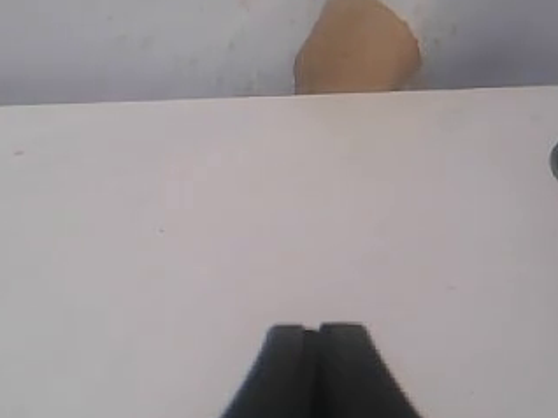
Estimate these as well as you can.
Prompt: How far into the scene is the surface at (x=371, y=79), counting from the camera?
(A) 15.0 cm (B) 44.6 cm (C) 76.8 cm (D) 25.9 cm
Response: (C) 76.8 cm

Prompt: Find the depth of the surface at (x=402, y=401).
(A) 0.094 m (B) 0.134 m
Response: (A) 0.094 m

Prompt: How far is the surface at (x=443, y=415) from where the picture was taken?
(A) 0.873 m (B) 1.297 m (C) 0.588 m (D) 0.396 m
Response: (D) 0.396 m

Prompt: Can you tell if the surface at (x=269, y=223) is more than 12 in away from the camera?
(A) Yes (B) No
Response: (A) Yes

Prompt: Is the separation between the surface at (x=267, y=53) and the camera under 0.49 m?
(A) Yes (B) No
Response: (B) No

